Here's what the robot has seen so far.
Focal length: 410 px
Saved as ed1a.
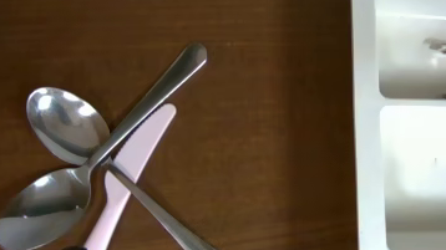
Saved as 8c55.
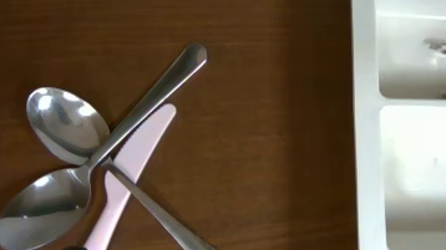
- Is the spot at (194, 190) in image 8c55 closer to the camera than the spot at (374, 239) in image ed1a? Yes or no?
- No.
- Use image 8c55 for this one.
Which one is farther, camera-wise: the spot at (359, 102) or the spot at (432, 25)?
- The spot at (432, 25).
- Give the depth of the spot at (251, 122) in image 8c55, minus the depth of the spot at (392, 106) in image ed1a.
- 0.054 m.
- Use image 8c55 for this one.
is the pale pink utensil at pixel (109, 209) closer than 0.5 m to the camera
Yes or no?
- Yes.
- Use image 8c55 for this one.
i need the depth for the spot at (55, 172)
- 0.302 m.
